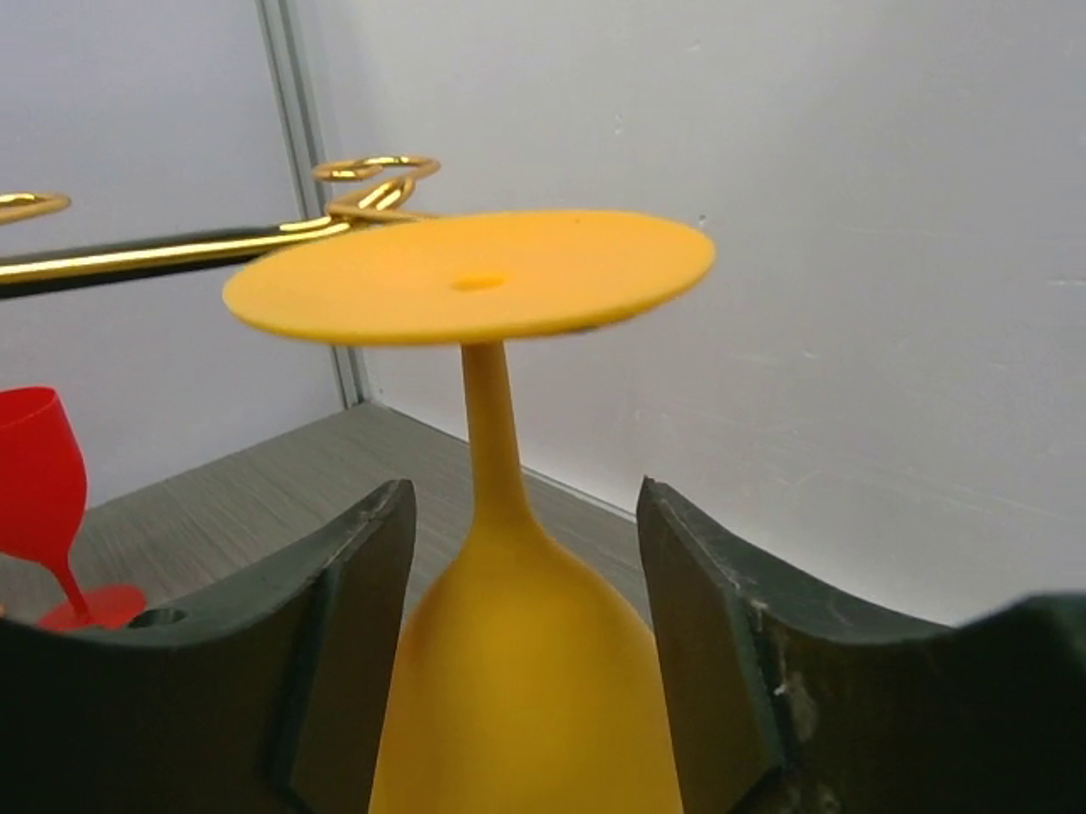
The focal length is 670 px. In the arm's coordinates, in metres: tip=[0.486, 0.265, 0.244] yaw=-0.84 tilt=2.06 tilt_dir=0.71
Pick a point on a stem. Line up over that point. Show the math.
Stem: pixel (503, 504)
Spot straight below the gripper: (524, 494)
Error right in the picture ≈ -0.003 m
Error up in the picture ≈ -0.026 m
Picture right, in the arm's axes = (cos(yaw), sin(yaw)) = (cos(-0.84), sin(-0.84)) = (0.667, -0.745)
Picture up, in the arm's axes = (-sin(yaw), cos(yaw)) = (0.745, 0.667)
Move = error right * picture right + error up * picture up = -0.003 * (0.667, -0.745) + (-0.026) * (0.745, 0.667) = (-0.021, -0.015) m
Target = tip + move = (0.486, 0.265) + (-0.021, -0.015) = (0.465, 0.250) m
Length of the move = sqrt((-0.021)^2 + (-0.015)^2) = 0.026 m
Lined up already (within 0.02 m)? 0.026 >= 0.02, so no
